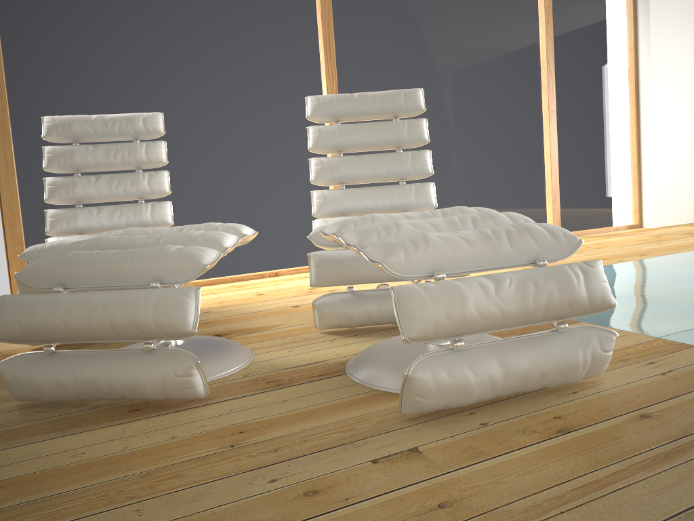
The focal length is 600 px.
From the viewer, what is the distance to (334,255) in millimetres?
2103

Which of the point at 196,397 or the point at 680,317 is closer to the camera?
the point at 196,397

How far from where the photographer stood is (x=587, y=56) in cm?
485

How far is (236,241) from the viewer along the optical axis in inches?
70.5

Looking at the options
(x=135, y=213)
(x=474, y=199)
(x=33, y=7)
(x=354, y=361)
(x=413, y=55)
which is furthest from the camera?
(x=474, y=199)

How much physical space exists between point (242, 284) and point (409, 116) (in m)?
1.41

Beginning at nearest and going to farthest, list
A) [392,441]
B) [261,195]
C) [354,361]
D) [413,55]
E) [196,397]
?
[392,441]
[196,397]
[354,361]
[261,195]
[413,55]

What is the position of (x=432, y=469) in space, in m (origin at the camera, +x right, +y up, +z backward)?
(0.15, -0.41, -1.09)

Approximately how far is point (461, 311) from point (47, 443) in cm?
96

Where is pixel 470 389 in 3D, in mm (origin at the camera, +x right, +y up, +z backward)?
(267, -316, -1298)

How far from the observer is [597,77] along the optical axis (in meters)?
4.90

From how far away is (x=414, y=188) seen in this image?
270 centimetres

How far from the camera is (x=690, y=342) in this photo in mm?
1752

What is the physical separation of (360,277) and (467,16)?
116 inches

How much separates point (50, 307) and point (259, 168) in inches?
89.6

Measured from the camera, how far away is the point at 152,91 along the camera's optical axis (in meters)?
3.41

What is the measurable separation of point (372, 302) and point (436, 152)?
2356 millimetres

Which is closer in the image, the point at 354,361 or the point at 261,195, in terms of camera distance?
the point at 354,361

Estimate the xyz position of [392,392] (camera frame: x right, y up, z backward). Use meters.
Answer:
(0.11, -0.38, -1.51)

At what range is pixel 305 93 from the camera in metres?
3.81

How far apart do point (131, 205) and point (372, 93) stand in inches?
49.7

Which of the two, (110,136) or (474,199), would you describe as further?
(474,199)

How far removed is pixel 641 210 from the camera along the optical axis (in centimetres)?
518
